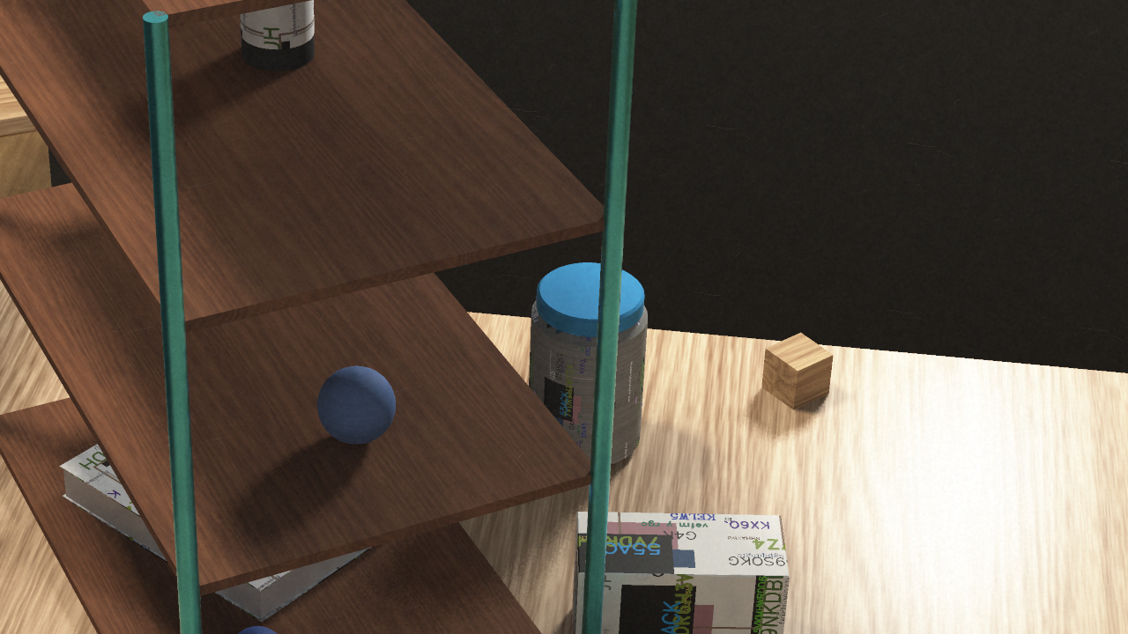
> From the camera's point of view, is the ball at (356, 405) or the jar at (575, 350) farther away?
jar
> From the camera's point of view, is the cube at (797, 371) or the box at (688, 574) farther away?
cube
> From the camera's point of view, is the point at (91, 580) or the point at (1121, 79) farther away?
point at (1121, 79)
